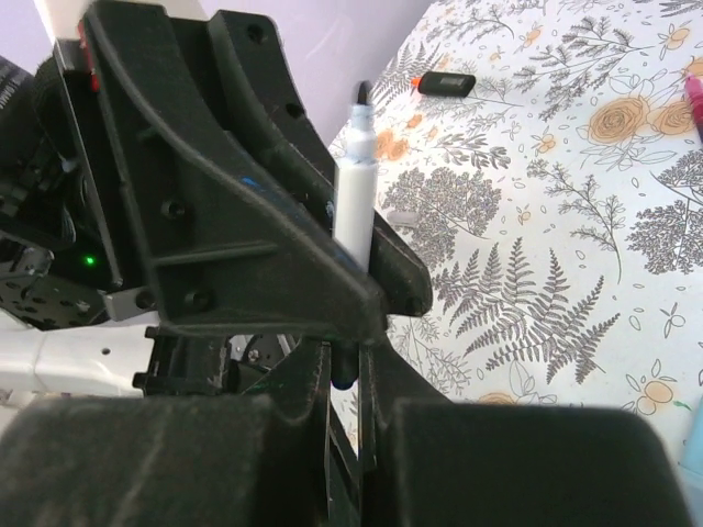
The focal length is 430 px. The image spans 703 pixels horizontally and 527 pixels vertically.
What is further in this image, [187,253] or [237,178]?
[187,253]

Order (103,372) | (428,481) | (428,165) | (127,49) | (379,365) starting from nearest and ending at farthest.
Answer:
(428,481) < (379,365) < (127,49) < (103,372) < (428,165)

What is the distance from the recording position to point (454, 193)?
0.408m

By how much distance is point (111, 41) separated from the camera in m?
0.116

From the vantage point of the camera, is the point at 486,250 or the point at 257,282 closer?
the point at 257,282

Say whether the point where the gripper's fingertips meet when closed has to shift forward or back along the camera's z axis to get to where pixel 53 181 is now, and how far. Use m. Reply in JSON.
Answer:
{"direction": "forward", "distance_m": 0.043}

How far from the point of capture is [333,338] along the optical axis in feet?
0.365

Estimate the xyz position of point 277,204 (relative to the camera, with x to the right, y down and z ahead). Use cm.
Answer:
(-1.9, -1.6, 10.9)

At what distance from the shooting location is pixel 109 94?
0.122m

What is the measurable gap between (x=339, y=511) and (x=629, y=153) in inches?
13.99

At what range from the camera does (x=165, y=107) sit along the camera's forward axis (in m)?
0.117

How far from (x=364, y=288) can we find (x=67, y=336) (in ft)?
1.221

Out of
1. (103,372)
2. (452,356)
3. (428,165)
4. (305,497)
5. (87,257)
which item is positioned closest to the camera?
(305,497)

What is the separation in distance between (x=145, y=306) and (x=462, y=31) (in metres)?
0.509

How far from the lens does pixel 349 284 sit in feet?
0.325

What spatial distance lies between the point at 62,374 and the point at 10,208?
222 millimetres

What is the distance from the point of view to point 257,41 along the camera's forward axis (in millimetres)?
149

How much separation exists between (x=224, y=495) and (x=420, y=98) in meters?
0.542

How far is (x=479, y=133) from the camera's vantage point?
41.7 centimetres

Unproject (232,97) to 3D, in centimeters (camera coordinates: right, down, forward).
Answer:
(-3.9, -5.6, 14.1)

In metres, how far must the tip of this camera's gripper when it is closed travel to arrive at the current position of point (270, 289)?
0.039

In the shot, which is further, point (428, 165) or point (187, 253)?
point (428, 165)

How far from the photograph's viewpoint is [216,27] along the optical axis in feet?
0.466

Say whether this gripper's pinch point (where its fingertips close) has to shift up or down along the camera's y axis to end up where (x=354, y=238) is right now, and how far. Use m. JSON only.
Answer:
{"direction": "up", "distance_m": 0.026}

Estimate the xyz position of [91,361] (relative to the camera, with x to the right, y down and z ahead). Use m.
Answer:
(-0.222, 0.080, 0.365)

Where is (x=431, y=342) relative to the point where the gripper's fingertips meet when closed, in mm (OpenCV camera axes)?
(67, 42, 208)

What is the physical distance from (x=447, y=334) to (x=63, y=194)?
0.898 ft
